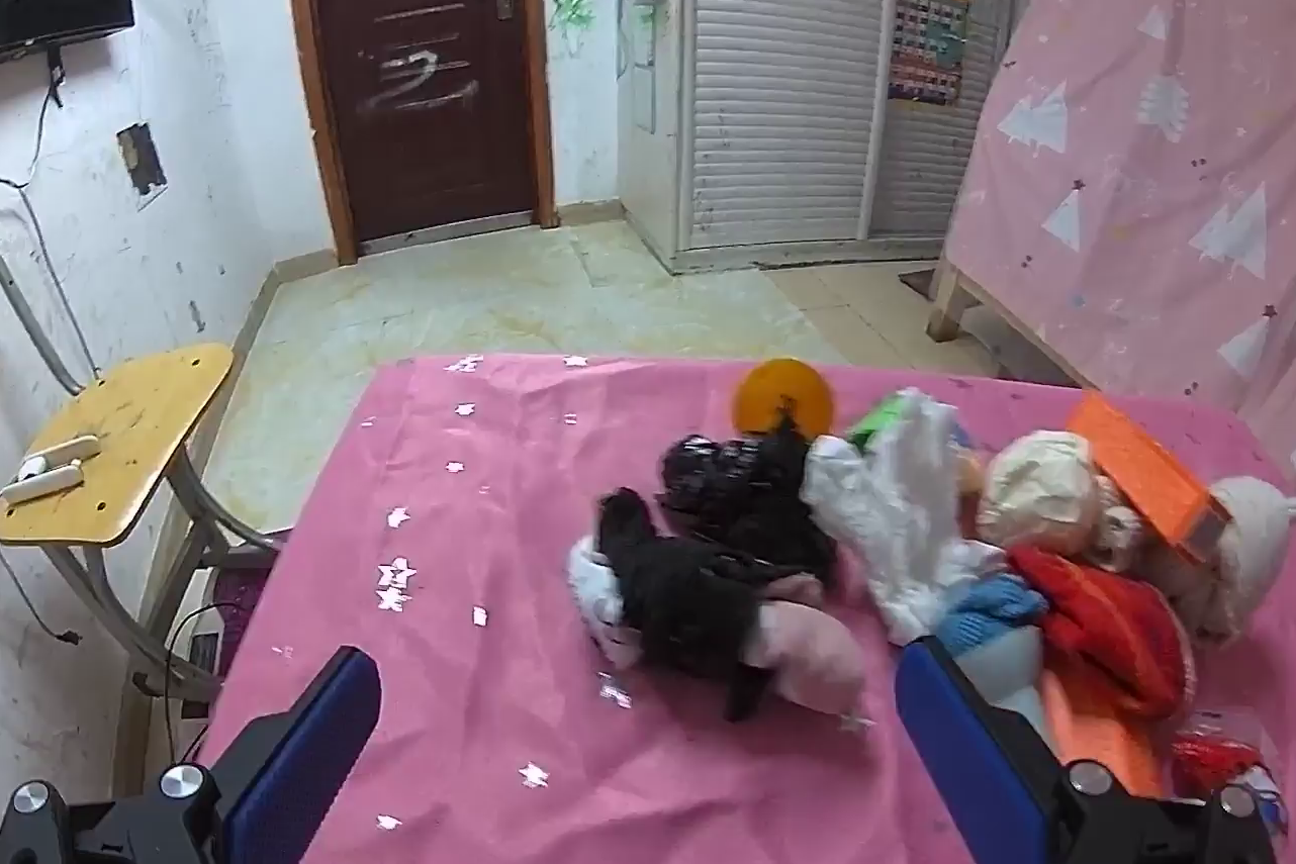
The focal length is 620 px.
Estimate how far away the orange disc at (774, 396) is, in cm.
24.3
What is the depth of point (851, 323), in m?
1.777
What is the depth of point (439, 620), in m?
0.194
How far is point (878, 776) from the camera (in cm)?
15.2
